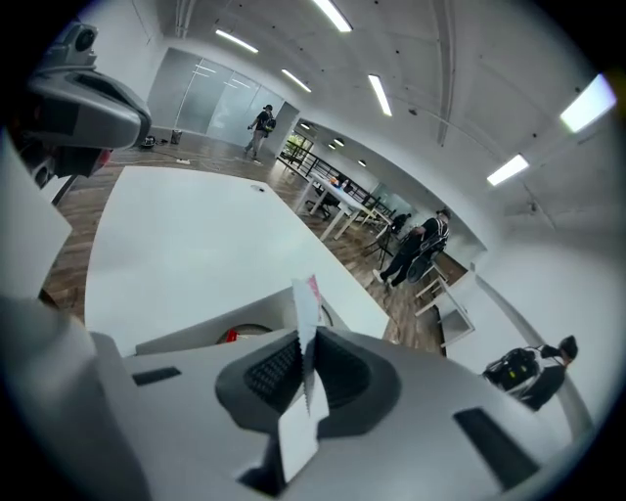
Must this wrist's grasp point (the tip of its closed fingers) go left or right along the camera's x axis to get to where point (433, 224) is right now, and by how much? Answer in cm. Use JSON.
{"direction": "right", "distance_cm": 171.2}

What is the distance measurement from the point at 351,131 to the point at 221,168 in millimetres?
3950

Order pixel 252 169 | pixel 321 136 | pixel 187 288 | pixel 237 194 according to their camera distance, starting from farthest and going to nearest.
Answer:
pixel 321 136 > pixel 252 169 > pixel 237 194 > pixel 187 288

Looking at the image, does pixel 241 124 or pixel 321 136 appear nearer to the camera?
pixel 241 124

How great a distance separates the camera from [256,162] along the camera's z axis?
12.135ft

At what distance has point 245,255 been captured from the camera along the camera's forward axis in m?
0.30

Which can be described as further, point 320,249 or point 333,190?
point 333,190

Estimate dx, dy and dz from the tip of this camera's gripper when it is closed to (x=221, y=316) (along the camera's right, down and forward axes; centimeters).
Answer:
(-8.9, 1.1, 2.6)

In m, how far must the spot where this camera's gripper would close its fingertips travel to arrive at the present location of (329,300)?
0.25

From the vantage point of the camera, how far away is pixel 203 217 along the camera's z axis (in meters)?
0.30

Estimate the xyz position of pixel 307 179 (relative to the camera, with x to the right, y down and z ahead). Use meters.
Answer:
(-0.254, -2.815, 5.206)

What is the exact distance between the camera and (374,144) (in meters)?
3.53

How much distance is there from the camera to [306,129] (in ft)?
15.36

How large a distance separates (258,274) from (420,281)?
5.21 m

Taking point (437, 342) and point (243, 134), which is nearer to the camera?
point (437, 342)

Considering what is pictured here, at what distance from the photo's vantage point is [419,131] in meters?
2.72

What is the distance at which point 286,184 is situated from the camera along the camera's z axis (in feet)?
11.61

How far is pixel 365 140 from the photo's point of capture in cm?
362.8

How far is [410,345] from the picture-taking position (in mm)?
1591

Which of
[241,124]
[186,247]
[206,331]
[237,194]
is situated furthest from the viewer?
[241,124]

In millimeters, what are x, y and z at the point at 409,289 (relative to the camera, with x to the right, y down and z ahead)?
(2197, 806, 3035)

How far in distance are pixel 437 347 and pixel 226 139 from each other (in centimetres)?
765.7

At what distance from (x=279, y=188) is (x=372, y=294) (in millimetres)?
2830

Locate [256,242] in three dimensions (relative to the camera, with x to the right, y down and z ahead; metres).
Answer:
(-0.142, -0.030, 0.350)

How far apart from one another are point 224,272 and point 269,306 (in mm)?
132

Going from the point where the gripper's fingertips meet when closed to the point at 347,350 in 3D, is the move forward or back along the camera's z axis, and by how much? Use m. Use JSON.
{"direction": "back", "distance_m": 0.034}

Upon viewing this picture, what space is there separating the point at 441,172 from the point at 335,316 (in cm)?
456.9
